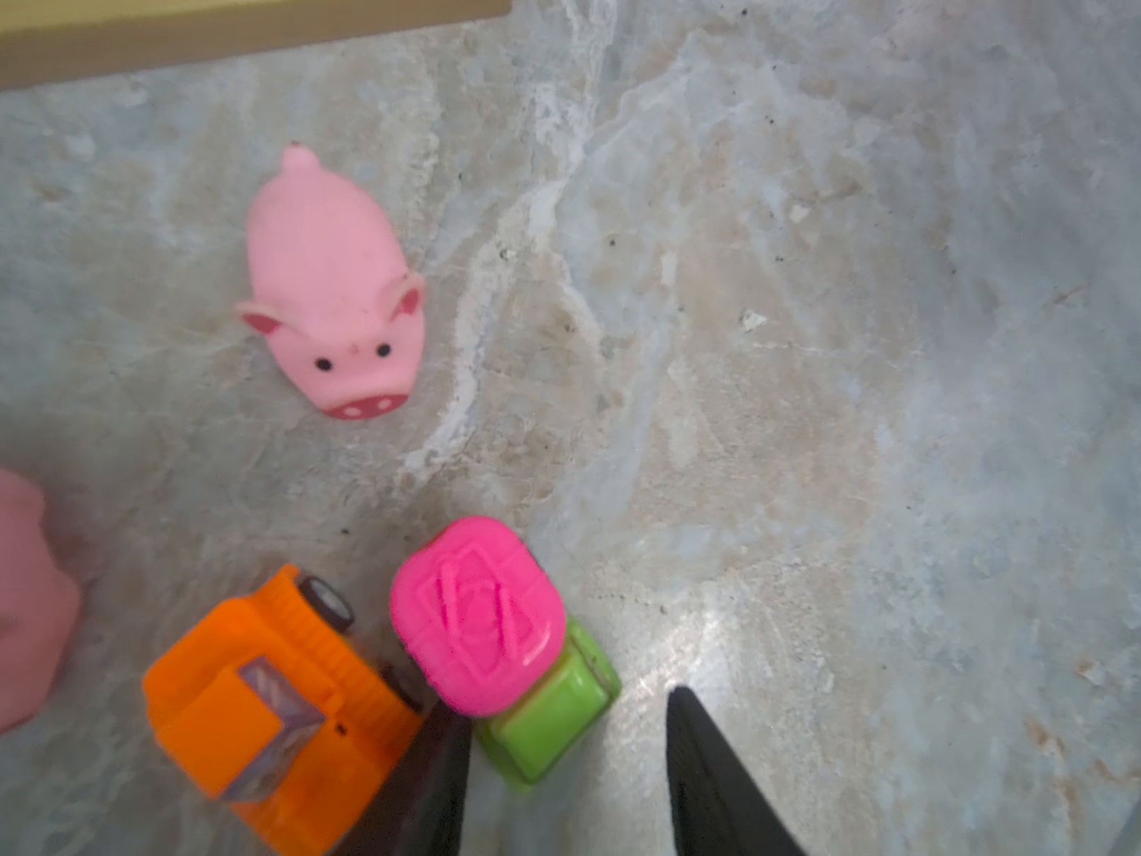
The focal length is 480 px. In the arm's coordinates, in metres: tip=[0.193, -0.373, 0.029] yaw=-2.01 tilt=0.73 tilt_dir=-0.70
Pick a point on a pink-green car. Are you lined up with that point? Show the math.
Pink-green car: pixel (488, 629)
Where the gripper would land if lowered vertically: (564, 715)
Error right in the picture ≈ -0.017 m
Error up in the picture ≈ 0.017 m
Picture right, in the arm's axes = (cos(yaw), sin(yaw)) = (cos(-2.01), sin(-2.01)) = (-0.425, -0.905)
Picture up, in the arm's axes = (-sin(yaw), cos(yaw)) = (0.905, -0.425)
Move = error right × picture right + error up × picture up = -0.017 × (-0.425, -0.905) + 0.017 × (0.905, -0.425) = (0.023, 0.008) m
New position = tip + move = (0.193, -0.373) + (0.023, 0.008) = (0.216, -0.365) m
Length of the move = √(0.023² + 0.008²) = 0.024 m
Lined up (within 0.02 m)? 0.024 ≥ 0.02, so no
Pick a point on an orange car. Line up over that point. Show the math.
Orange car: pixel (267, 690)
Where the gripper would land if lowered vertically: (564, 715)
Error right in the picture ≈ -0.050 m
Error up in the picture ≈ 0.010 m
Picture right, in the arm's axes = (cos(yaw), sin(yaw)) = (cos(-2.01), sin(-2.01)) = (-0.425, -0.905)
Picture up, in the arm's axes = (-sin(yaw), cos(yaw)) = (0.905, -0.425)
Move = error right × picture right + error up × picture up = -0.050 × (-0.425, -0.905) + 0.010 × (0.905, -0.425) = (0.030, 0.041) m
New position = tip + move = (0.193, -0.373) + (0.030, 0.041) = (0.223, -0.332) m
Length of the move = √(0.030² + 0.041²) = 0.051 m
Lined up already (within 0.02 m)? 0.051 ≥ 0.02, so no
